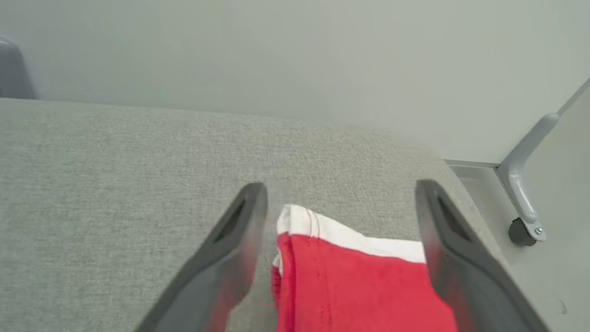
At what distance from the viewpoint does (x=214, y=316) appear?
0.074 metres

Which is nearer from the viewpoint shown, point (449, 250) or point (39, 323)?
point (449, 250)

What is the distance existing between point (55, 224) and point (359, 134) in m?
0.247

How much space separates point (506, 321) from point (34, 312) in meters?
0.207

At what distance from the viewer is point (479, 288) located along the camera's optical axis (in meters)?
0.069

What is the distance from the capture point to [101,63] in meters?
0.556

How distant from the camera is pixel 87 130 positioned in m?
0.272

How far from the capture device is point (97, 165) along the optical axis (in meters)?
0.252

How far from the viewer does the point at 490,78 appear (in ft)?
2.231

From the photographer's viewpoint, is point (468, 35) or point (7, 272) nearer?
point (7, 272)

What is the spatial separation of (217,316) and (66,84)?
614 mm

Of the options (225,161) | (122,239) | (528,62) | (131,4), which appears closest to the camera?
(122,239)

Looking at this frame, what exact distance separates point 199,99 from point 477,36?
478mm

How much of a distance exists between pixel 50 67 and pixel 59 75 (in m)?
0.016

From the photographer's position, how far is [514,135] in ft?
2.696

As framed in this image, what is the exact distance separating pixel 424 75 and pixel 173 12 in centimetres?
42.5

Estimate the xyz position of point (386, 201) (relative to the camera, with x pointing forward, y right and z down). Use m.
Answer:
(0.297, 0.075, 0.029)

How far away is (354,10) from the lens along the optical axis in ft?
1.786

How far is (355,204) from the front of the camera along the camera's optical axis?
0.935ft

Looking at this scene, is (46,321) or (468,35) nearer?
(46,321)

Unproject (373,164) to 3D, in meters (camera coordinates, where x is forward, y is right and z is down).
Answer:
(0.327, 0.071, -0.001)

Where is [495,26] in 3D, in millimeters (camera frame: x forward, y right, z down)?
(592, 337, -235)

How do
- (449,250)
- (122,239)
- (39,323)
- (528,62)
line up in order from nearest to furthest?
(449,250) < (39,323) < (122,239) < (528,62)
